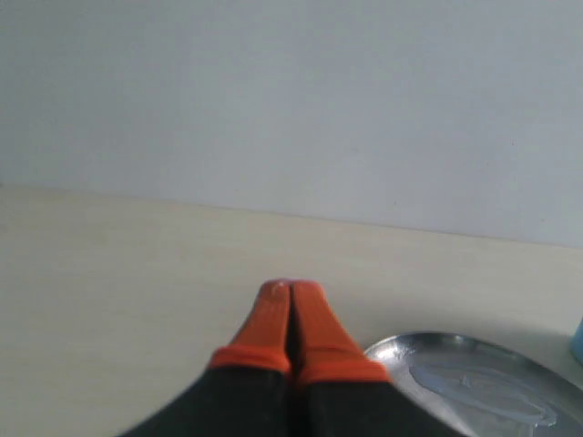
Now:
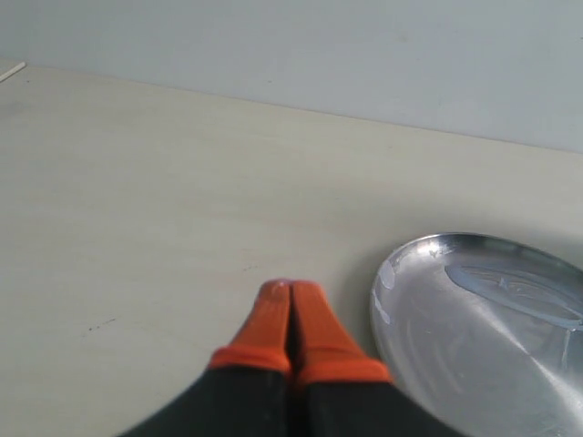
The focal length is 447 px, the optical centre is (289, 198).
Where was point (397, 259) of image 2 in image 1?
hidden
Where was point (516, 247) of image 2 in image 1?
[472, 342]
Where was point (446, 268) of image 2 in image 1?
[411, 369]
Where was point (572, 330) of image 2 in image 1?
[534, 426]
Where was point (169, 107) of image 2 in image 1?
[140, 219]
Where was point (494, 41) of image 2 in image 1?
[435, 147]
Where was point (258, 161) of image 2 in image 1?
[226, 268]
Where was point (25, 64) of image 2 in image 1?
out of view
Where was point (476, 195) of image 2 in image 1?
[435, 289]
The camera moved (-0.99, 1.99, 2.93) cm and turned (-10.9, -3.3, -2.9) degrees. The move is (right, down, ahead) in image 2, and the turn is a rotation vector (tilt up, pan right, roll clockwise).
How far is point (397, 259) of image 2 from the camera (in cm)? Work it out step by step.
In image 1: hidden, so can't triangulate
Estimated depth: about 39.1 cm
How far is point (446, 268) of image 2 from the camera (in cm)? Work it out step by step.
In image 1: (411, 369)
Lens distortion: small
With the camera's turn undone = (411, 369) rotated by (10.9, 3.3, 2.9) degrees = (425, 285)
Disparity in x = 425 - 446 = -21 px
Pixels from centre = 425 - 289 = 136 px
Depth = (focal length * move right - pixels from centre * move ahead) / disparity = (447 * (-0.99) - 136 * 2.93) / (-21) = (-442.53 - 398.48) / (-21) = -841.01 / (-21) = 40.0 cm
